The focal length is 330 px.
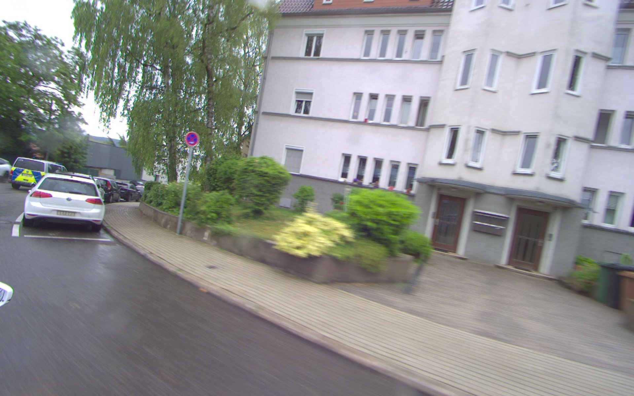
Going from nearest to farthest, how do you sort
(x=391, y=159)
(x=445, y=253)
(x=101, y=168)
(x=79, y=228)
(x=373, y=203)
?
(x=373, y=203) < (x=79, y=228) < (x=445, y=253) < (x=391, y=159) < (x=101, y=168)

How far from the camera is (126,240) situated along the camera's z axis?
8.34 meters

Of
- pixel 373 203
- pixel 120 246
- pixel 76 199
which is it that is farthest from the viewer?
pixel 76 199

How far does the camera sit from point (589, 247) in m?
12.5

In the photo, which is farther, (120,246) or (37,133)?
(37,133)

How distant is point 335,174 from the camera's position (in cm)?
1633

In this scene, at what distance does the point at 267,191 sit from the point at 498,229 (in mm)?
8722

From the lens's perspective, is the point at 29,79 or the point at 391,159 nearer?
the point at 391,159

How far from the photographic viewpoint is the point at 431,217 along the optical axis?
13.2 metres

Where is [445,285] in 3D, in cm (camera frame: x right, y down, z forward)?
(289, 172, 741)

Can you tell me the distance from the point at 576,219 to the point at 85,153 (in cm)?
4882

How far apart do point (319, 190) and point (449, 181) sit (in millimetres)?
6674

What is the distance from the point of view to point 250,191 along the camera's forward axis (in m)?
9.61

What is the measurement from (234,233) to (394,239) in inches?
152

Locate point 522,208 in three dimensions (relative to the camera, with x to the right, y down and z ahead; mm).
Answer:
(7717, 69, 12300)

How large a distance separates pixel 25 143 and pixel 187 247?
43855 mm

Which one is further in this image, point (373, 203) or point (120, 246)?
point (120, 246)

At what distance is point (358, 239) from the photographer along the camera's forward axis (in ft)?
22.8

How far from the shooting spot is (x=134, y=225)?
36.3 feet

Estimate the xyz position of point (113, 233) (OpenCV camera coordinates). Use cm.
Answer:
(-574, 73, 914)

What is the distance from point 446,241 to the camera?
13.3 metres

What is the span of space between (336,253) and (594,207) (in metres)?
12.2

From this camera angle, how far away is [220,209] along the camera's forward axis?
914 centimetres
